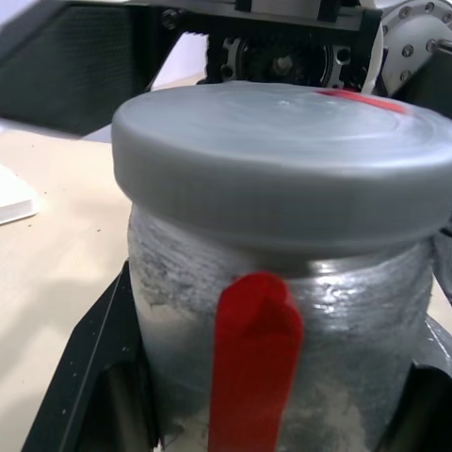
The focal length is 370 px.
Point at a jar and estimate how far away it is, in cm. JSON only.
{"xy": [322, 190], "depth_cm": 5.2}
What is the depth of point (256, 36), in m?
0.116
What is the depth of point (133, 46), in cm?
9.7
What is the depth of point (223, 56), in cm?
12.3
